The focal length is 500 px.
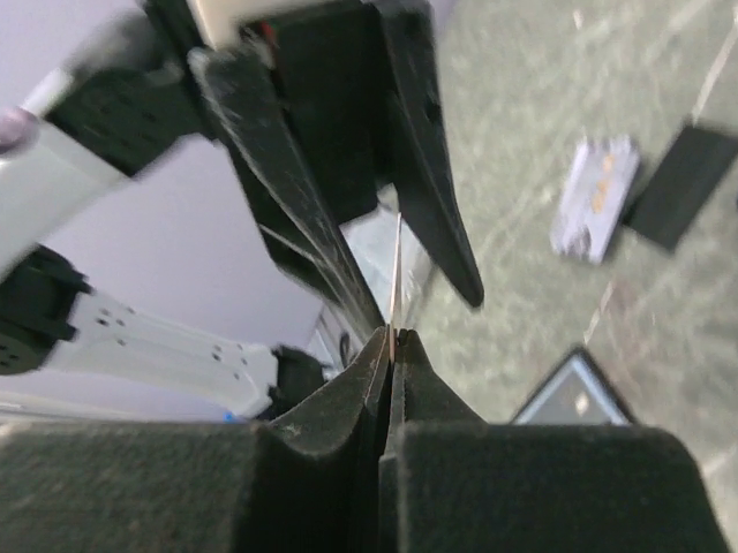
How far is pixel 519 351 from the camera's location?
0.420 m

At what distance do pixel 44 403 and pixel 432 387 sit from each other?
2.833 ft

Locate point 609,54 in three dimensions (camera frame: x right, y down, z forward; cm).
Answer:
(20.9, -19.3, 41.3)

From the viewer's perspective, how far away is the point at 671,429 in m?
0.282

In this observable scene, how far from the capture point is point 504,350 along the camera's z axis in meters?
0.437

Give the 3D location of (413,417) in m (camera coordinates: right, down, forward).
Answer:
(0.007, 0.023, 0.081)

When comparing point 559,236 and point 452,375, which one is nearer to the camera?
point 559,236

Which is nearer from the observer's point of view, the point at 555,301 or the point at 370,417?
the point at 370,417

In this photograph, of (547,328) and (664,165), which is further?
(547,328)

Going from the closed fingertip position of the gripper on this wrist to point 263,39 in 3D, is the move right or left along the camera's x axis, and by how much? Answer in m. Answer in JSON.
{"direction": "left", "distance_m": 0.046}

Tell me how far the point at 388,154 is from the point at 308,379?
1.270 ft

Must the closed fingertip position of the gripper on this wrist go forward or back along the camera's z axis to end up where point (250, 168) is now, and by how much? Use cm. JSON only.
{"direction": "forward", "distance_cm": 5.6}

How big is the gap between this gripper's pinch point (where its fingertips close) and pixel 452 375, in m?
0.366

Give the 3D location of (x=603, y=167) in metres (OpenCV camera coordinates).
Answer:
(0.183, -0.085, 0.374)

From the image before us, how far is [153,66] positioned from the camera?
26.3cm

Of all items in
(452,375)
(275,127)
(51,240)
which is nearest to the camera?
(275,127)

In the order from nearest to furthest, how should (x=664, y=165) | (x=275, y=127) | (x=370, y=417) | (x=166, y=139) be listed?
(x=370, y=417) < (x=275, y=127) < (x=166, y=139) < (x=664, y=165)

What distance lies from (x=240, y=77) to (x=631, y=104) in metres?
0.330

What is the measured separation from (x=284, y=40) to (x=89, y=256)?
26.32 inches

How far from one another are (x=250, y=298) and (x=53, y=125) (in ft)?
1.897

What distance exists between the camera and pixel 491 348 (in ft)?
1.488

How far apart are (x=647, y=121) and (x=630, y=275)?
12.2cm

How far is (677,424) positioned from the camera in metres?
0.280

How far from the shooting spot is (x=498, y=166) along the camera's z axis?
52.5 cm

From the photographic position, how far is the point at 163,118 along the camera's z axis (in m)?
0.270

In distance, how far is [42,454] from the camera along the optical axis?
0.034 metres

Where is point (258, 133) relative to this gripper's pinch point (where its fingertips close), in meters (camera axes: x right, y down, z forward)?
(-0.048, -0.069, 0.034)
